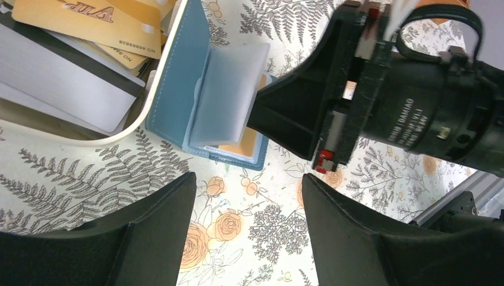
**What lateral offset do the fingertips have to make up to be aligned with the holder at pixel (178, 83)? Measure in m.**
left 0.049

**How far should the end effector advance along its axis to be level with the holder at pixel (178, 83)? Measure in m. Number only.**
0.064

